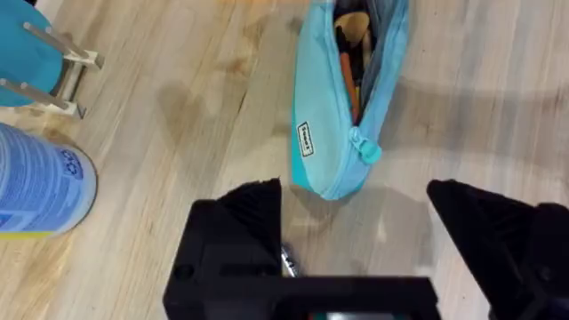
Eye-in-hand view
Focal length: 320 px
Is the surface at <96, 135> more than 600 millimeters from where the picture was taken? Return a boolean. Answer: False
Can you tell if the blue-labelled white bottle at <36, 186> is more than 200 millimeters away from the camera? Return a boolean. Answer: True
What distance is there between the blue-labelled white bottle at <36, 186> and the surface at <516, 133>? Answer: Approx. 479 millimeters.
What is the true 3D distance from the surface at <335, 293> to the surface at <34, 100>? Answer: Approx. 406 millimeters.
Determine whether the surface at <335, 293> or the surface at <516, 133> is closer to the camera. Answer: The surface at <335, 293>.
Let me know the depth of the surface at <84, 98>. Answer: Approx. 400 millimeters.
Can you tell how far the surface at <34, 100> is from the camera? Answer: Approx. 358 millimeters.
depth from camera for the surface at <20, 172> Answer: Approx. 274 millimeters.
